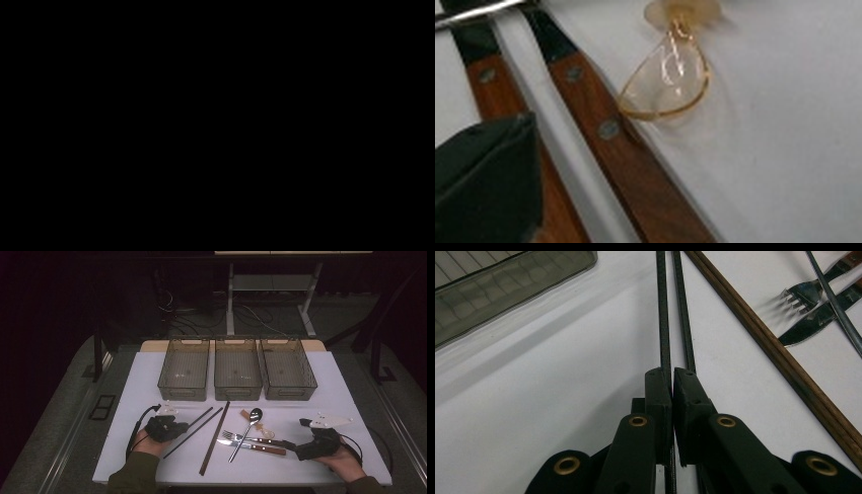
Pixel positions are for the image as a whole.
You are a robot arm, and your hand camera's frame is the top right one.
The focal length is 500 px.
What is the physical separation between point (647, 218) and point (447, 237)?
0.071 metres

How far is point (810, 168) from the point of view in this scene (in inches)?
5.43

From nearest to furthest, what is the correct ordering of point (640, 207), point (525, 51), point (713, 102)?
point (640, 207), point (713, 102), point (525, 51)

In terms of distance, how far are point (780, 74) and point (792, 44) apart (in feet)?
0.045

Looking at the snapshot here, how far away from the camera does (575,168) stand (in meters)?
0.154

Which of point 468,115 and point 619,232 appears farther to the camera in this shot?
point 468,115

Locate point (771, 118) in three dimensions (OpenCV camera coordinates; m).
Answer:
(0.038, -0.001, 0.150)

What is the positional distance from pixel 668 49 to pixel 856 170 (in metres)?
0.074

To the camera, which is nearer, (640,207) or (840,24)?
(640,207)

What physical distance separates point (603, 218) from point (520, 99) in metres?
0.049

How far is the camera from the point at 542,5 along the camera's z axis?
0.652 feet

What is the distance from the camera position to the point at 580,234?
133 mm

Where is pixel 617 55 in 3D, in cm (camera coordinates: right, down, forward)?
(-1.0, -2.3, 17.7)

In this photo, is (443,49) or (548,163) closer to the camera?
(548,163)

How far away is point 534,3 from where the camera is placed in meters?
0.197

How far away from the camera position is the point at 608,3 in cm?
19.3

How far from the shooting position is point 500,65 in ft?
0.577

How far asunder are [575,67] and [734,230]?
0.074 meters

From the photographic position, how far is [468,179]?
2.74 inches

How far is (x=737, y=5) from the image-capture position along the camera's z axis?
18.0 centimetres

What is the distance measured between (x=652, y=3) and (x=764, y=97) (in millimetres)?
57

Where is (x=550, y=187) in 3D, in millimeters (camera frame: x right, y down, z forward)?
(-26, 18, 144)

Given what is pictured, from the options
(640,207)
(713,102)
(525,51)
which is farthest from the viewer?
(525,51)
